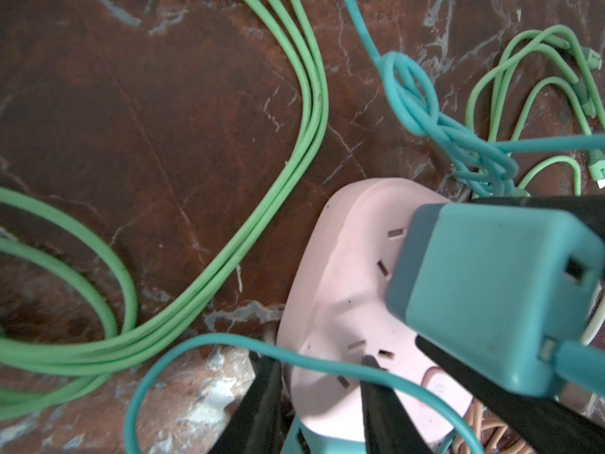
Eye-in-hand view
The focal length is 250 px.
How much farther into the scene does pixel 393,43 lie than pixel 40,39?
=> 0.034 m
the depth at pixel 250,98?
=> 0.104 m
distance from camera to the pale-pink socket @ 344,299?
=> 0.090 m
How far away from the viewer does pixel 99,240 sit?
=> 0.090 m
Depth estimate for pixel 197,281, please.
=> 0.099 m
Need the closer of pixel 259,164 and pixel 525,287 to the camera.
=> pixel 525,287
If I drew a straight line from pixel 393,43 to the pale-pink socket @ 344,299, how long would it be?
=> 0.115 m
